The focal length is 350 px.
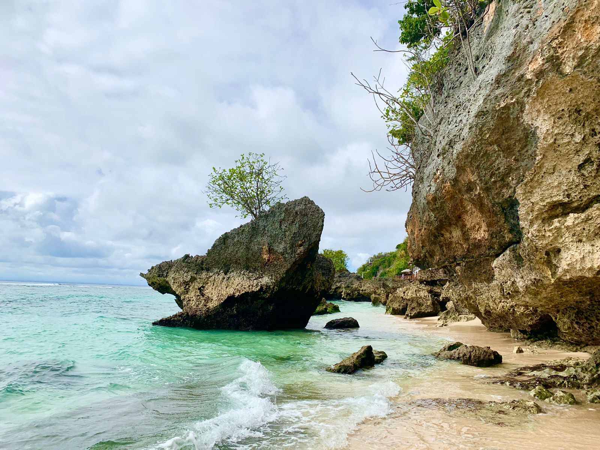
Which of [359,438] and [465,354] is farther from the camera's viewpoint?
[465,354]

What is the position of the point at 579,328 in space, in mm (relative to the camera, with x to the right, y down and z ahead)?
(5091, 1886, 6383)

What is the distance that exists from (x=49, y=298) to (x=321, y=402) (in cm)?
3729

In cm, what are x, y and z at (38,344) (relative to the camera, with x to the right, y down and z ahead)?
(-850, 387, 1140)

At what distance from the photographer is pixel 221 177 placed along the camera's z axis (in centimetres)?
2164

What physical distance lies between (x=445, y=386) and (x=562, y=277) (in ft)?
8.60

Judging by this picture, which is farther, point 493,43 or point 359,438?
point 493,43

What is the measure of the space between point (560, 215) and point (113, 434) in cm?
668

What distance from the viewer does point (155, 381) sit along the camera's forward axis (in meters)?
7.34

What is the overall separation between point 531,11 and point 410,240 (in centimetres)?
611

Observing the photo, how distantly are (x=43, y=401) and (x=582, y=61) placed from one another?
9589 millimetres

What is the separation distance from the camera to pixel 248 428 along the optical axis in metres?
4.59

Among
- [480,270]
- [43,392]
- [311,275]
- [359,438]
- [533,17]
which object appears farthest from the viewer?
[311,275]

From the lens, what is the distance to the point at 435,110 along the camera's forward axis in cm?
970

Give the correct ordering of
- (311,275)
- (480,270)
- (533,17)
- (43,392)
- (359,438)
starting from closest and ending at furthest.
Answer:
(359,438), (533,17), (43,392), (480,270), (311,275)

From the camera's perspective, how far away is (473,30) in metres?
8.59

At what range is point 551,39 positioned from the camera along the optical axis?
4785 millimetres

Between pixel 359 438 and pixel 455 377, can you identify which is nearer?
pixel 359 438

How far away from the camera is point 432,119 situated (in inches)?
368

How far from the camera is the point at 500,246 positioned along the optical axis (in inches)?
271

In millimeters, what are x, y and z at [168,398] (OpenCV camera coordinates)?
(-2306, 3036, 6156)

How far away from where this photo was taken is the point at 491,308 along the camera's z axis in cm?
810

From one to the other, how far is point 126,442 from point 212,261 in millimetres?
11542
